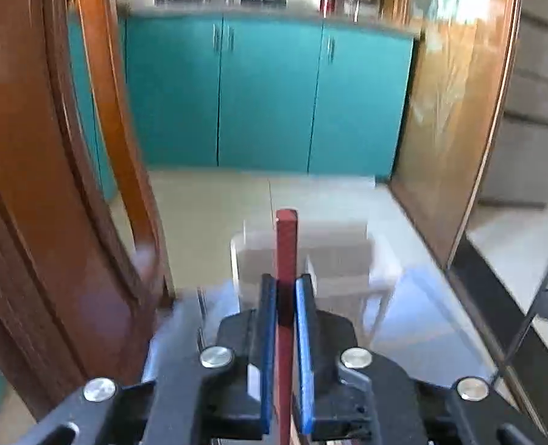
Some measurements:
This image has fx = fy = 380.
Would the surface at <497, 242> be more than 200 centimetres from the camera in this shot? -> nope
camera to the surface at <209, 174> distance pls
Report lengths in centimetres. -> around 177.3 centimetres
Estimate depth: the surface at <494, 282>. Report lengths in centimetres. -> around 120.9 centimetres
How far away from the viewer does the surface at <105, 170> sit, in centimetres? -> around 133.1 centimetres
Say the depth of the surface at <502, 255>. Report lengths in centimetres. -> around 136.6 centimetres
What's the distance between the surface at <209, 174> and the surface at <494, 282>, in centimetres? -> around 134.9 centimetres
